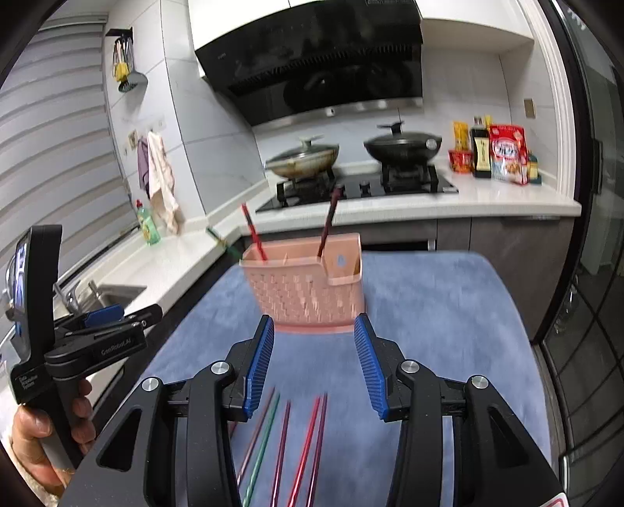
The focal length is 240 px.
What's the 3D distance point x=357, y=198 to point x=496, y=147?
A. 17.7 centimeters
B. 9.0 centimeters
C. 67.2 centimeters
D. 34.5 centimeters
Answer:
C.
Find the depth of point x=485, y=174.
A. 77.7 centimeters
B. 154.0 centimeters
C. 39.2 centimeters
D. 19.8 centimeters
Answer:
A.
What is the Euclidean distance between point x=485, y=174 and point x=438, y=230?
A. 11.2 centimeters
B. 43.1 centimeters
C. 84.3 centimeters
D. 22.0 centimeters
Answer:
B.
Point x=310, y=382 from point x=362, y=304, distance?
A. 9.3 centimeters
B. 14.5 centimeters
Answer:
B.
